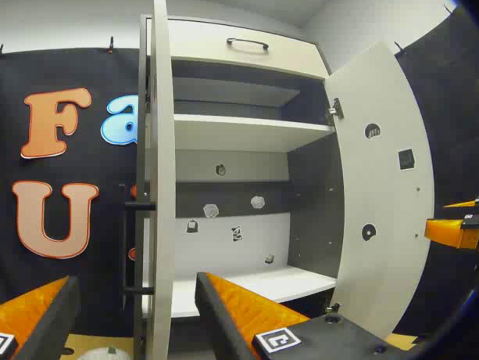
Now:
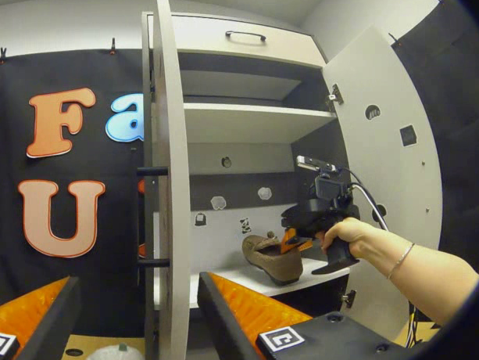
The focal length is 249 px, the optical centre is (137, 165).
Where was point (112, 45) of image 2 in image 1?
[111, 43]
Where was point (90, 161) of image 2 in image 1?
[84, 163]
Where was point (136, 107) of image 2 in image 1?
[132, 109]
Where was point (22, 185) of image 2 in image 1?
[16, 186]
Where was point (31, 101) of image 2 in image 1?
[26, 100]
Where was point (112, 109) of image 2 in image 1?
[107, 111]
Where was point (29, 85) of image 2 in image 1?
[25, 83]
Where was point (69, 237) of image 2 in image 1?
[63, 238]
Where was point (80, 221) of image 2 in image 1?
[73, 223]
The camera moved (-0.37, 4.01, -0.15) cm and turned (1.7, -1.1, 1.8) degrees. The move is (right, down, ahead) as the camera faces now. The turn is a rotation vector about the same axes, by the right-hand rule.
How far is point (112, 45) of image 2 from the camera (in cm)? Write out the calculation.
Same point in image 1: (111, 43)
Lens distortion: too large to triangulate
Depth by eye ≈ 100.0 cm
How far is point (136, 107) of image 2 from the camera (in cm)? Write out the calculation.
Same point in image 1: (132, 109)
Lens distortion: too large to triangulate
Depth by eye ≈ 87.2 cm
